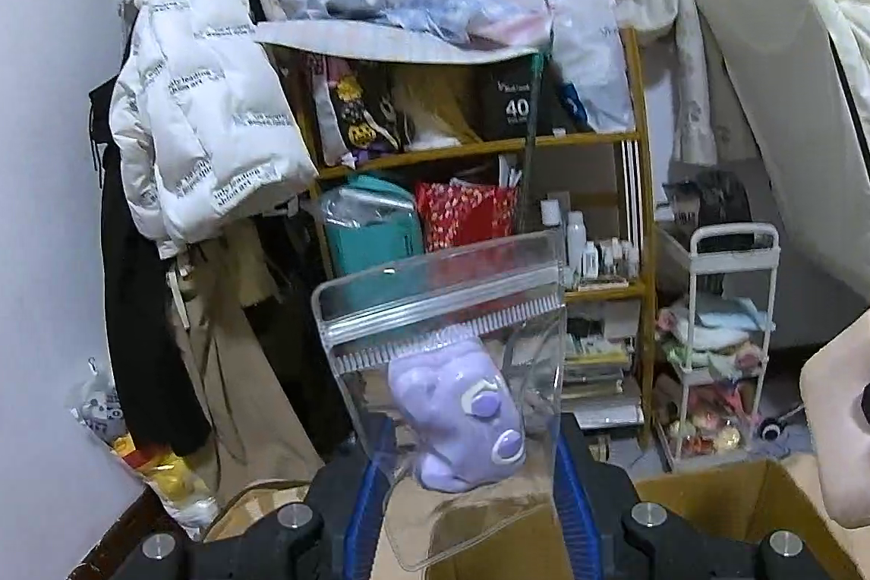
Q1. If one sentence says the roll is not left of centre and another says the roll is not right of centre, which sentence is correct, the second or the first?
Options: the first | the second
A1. the first

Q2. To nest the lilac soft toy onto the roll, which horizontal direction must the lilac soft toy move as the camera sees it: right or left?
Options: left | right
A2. right

